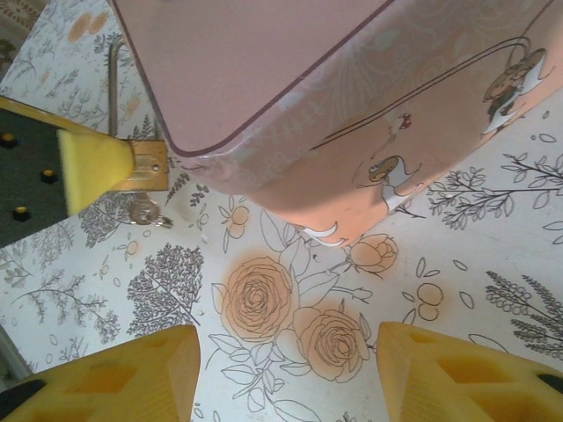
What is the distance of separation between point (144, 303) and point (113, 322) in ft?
0.09

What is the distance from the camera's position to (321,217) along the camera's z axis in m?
0.11

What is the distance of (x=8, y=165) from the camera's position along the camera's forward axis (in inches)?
4.70

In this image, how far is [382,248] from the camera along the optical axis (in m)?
0.14

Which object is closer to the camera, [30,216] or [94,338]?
[30,216]

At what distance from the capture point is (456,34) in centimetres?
7.3

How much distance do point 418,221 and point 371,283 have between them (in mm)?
30

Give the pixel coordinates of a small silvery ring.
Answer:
[146, 211]

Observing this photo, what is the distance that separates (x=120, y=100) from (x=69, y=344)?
186 mm

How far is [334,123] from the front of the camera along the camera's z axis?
79 mm

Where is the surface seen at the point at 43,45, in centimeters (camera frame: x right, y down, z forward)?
(-29.4, -20.2, 41.5)

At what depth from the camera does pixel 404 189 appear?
0.13 metres

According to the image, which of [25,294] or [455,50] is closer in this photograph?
[455,50]

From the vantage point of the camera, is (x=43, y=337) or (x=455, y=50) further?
(x=43, y=337)

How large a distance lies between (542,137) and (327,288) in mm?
98

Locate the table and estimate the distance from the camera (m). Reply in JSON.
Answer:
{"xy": [158, 290], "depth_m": 0.190}

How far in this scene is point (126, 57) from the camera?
11.78 inches

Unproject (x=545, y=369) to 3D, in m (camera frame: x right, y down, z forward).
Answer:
(0.050, 0.031, 0.065)

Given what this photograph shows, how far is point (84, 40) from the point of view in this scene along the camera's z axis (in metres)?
0.36
